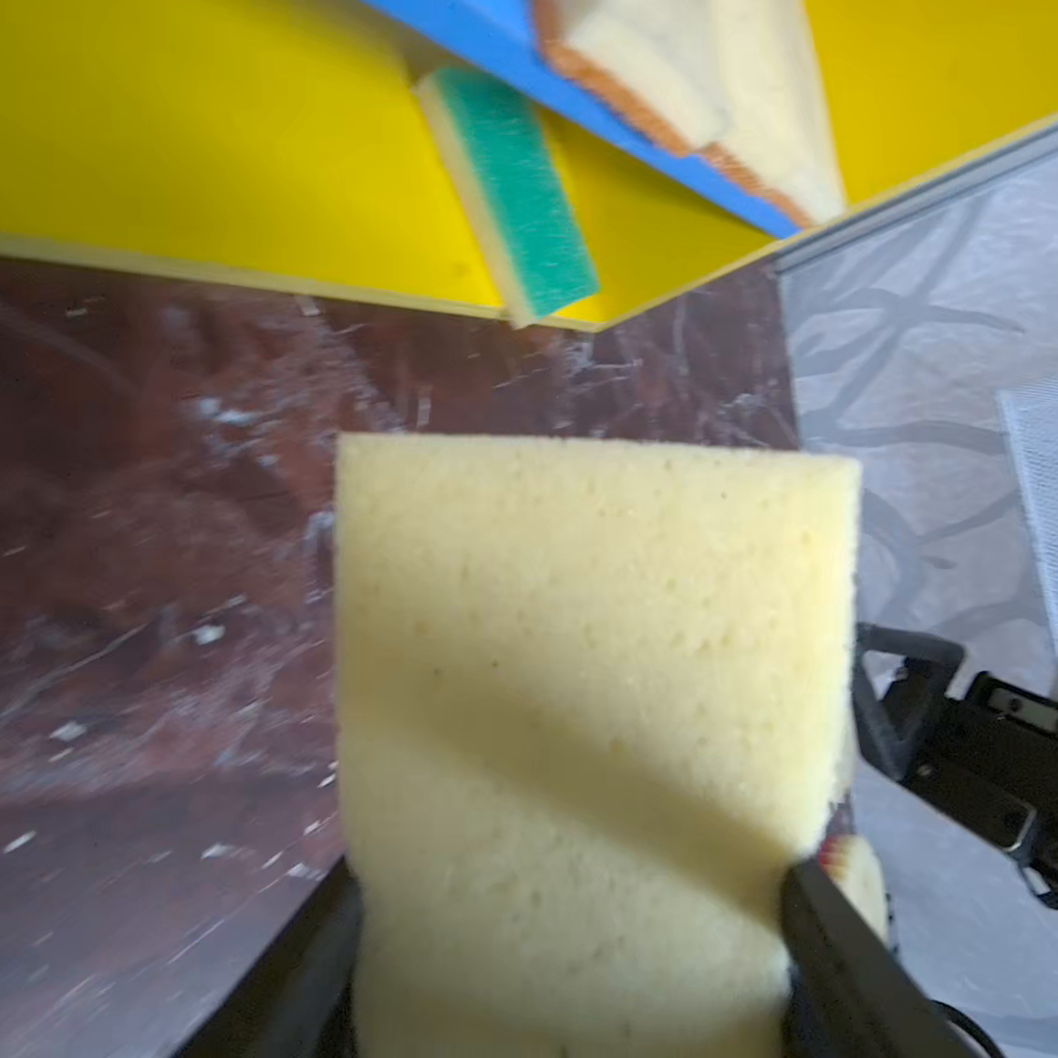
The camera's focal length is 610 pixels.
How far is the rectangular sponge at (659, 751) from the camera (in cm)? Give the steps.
Real size: about 6.3 cm
Endpoints: (338, 745), (837, 755)
Size in pixels = sqrt((837 - 338)^2 + (755 - 745)^2) = 499 px
Depth = focal length * real size / size in pixels = 610 * 6.3 / 499 = 7.7 cm
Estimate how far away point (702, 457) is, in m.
0.07
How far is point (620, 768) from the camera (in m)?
0.08
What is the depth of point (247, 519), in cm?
21.8
